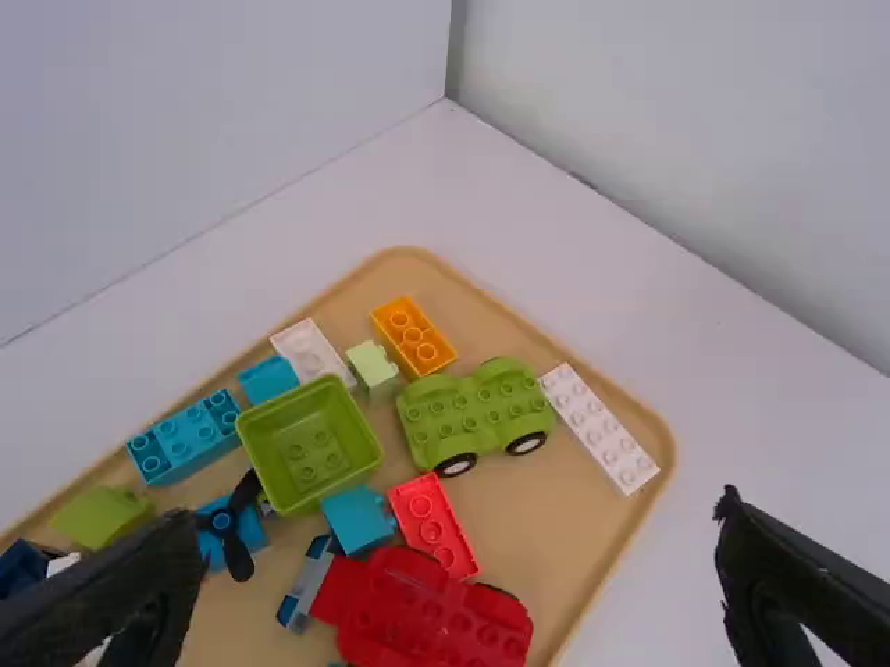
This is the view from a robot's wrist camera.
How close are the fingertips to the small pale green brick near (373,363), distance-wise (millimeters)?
Something like 260 millimeters.
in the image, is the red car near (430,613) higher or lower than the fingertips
The red car near (430,613) is lower in the image.
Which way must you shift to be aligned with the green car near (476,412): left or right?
Right, judging by the image.
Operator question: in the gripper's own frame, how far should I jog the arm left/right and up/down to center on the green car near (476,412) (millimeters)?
It's 12 millimeters right and 122 millimeters down.
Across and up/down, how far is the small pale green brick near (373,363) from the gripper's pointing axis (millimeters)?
It's 54 millimeters left and 95 millimeters down.
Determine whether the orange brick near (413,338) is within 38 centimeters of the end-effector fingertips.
Yes
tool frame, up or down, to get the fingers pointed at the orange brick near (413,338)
Go down.
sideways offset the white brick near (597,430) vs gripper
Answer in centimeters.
I'd say 9.3 centimeters right.
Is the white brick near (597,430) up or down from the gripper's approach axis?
Go down.
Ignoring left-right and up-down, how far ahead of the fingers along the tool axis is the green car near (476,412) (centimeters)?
Roughly 22.2 centimeters ahead of the tips.
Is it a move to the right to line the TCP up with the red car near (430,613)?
No
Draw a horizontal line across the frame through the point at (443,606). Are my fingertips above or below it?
The fingertips appear above the point at (443,606) in the frame.
